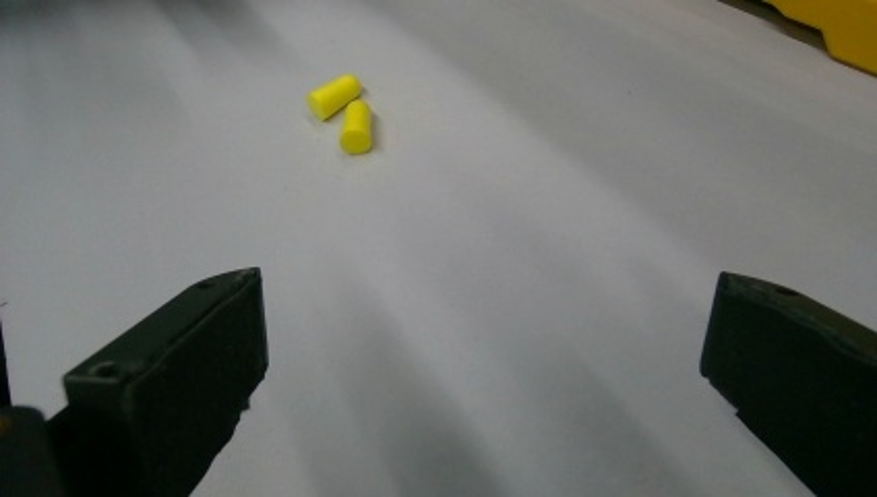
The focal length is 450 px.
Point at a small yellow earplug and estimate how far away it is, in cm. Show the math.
Position in the image: (334, 96)
Opposite edges: (311, 109), (358, 83)
Apparent span = √((358 - 311)² + (109 - 83)²) = 54 px
Physical span ≈ 2.4 cm
Distance from the camera = focal length × physical span / apparent span = 450 × 2.4 / 54 = 20.0 cm
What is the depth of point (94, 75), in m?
0.248
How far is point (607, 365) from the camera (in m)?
0.125
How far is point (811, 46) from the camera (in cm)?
18.6
